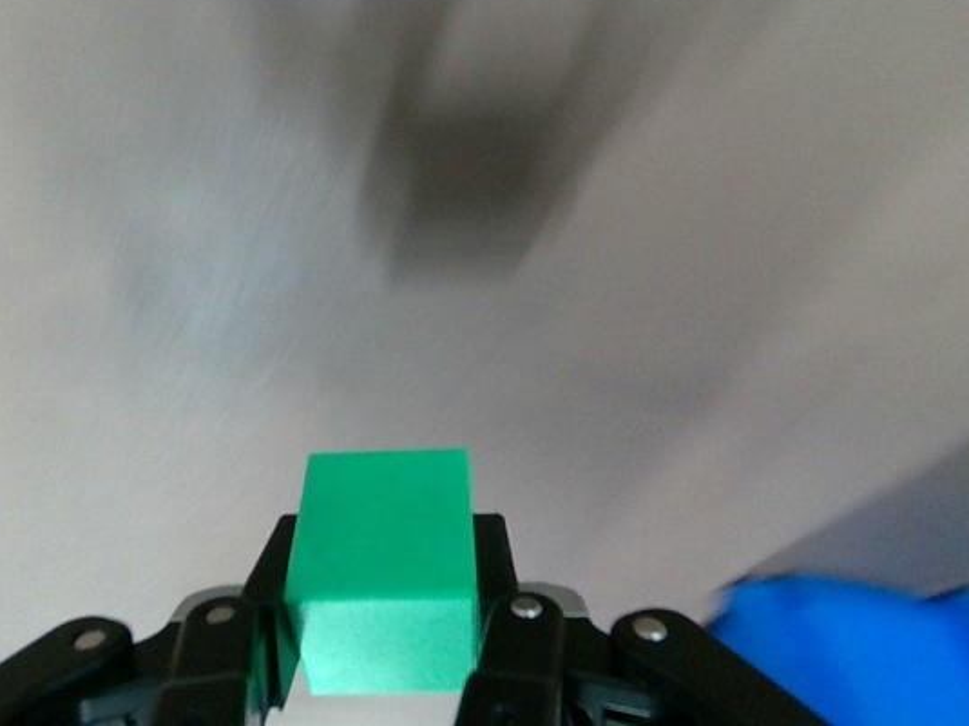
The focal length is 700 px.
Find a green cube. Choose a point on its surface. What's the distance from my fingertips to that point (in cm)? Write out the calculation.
Where the fingertips would meet: pixel (391, 549), depth ≈ 16.4 cm
Green cube: pixel (383, 573), depth ≈ 12.4 cm
Ahead = object depth - fingertip depth = 12.4 - 16.4 = -4.0 cm
Right of the fingertips ≈ 0.1 cm
Down from the fingertips ≈ -1.0 cm
Straight-line distance = √(ahead² + right² + down²) = √((-4.0)² + 0.1² + (-1.0)²) = 4.1 cm
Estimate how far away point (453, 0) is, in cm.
15.7
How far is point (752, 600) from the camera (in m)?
0.33
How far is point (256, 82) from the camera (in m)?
0.17
